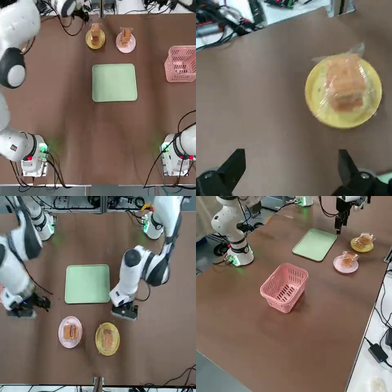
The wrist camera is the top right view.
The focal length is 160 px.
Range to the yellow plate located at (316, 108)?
Approximately 40.3 cm.
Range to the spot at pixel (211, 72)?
Approximately 48.2 cm.
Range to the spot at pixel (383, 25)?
Approximately 41.0 cm.
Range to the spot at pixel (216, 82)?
Approximately 47.5 cm.
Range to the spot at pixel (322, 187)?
Approximately 38.4 cm.
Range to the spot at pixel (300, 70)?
Approximately 43.5 cm.
